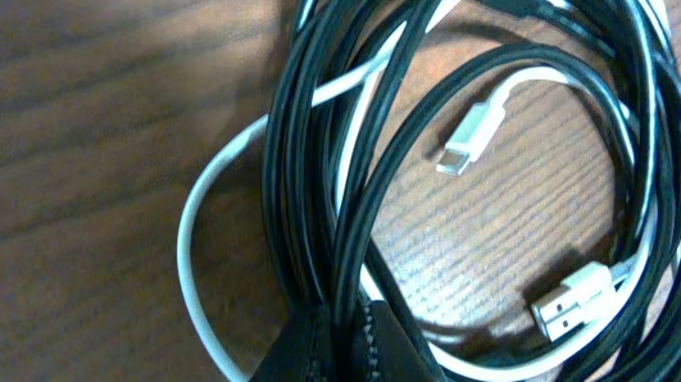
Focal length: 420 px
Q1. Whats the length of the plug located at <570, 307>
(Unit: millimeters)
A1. 27 millimeters

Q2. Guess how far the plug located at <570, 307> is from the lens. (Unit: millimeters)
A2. 123 millimeters

